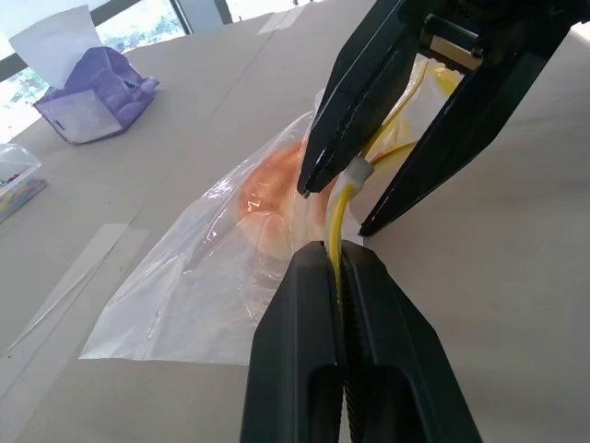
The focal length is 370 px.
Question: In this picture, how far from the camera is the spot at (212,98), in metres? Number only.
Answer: 0.422

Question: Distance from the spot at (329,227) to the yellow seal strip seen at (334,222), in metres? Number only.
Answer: 0.002

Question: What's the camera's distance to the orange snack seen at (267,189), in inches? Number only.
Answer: 7.9

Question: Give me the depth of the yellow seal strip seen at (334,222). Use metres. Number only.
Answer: 0.094

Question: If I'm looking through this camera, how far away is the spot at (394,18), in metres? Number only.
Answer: 0.097

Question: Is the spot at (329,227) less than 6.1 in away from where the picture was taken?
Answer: yes

